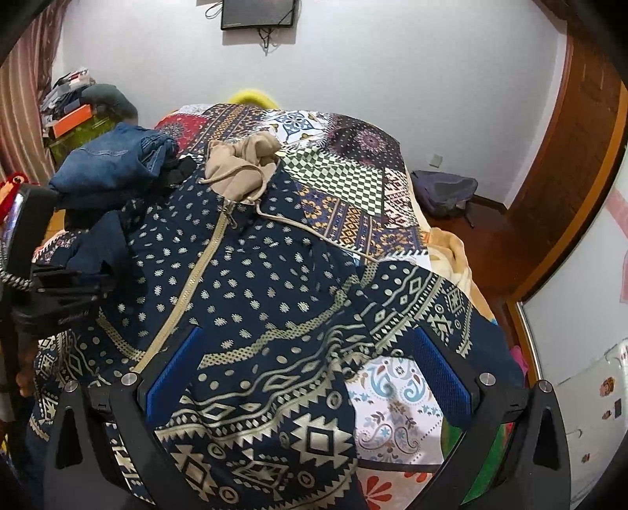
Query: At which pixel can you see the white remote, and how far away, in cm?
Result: No white remote in view, so I can't say.
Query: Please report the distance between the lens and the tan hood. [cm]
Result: 33.5cm, roughly.
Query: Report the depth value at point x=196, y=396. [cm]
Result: That's 15.2cm.
